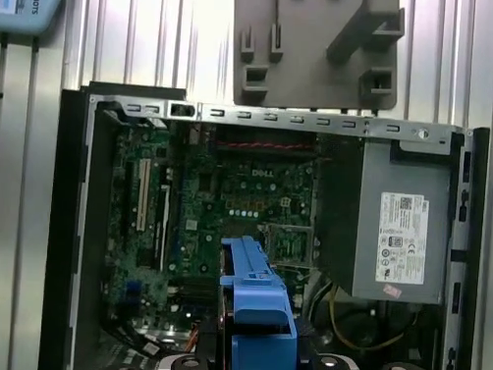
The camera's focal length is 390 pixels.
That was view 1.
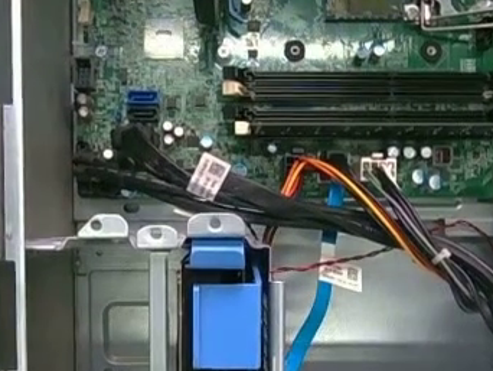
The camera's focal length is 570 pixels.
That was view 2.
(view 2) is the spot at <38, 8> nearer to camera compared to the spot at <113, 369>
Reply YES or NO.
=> YES
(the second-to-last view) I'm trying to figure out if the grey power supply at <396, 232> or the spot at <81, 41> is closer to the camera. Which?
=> the grey power supply at <396, 232>
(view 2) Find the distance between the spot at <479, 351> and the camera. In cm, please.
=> 34 cm
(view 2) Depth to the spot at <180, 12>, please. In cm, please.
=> 32 cm
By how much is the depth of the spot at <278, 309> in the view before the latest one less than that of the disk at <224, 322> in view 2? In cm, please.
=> 5 cm
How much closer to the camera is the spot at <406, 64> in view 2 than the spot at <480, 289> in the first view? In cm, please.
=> 19 cm
